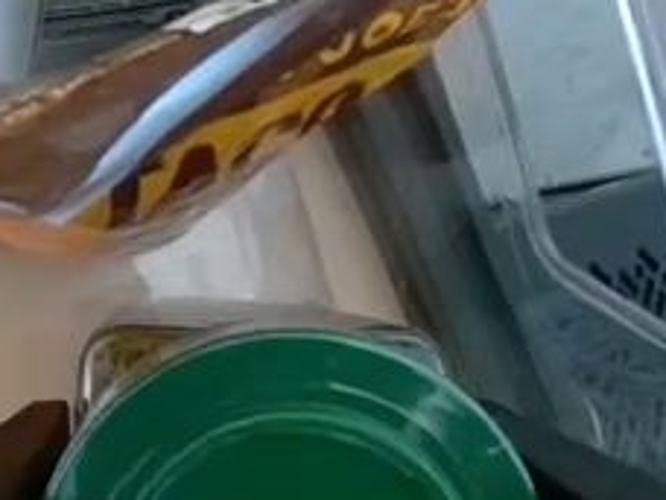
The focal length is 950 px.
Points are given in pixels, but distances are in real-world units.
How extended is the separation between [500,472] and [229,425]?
2.2cm

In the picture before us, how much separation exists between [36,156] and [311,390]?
28 millimetres

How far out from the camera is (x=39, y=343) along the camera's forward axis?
178mm

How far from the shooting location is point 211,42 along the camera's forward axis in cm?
7.4

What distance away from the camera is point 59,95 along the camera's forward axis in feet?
0.233

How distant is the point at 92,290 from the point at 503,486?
0.121m

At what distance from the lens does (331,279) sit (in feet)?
0.651

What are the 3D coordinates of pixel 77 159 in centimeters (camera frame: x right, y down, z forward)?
(-2.0, -0.7, 7.2)

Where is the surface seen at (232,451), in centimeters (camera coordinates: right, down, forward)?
(-0.8, 1.6, 7.2)

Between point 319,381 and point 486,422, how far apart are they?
0.014m

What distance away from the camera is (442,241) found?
18.7cm

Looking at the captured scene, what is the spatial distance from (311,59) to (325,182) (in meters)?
0.121

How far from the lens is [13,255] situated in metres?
0.177

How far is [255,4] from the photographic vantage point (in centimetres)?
7.6

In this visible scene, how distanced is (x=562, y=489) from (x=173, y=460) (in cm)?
3.4

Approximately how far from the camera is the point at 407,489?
0.075m

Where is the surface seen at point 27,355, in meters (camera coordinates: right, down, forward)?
(-0.060, 0.021, 0.177)

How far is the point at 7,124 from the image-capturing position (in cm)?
7.0
